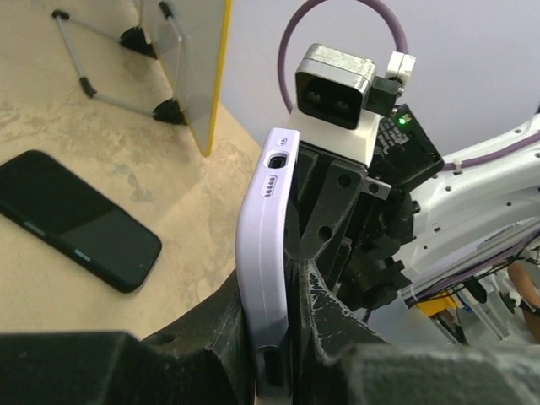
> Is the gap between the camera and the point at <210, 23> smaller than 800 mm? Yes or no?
Yes
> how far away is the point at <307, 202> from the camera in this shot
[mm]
That's 218 mm.
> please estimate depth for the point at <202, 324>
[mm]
82 mm, roughly.
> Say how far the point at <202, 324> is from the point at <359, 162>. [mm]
I get 165 mm.
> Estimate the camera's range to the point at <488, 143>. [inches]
Around 14.2 in.
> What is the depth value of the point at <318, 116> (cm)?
Around 22.8 cm.
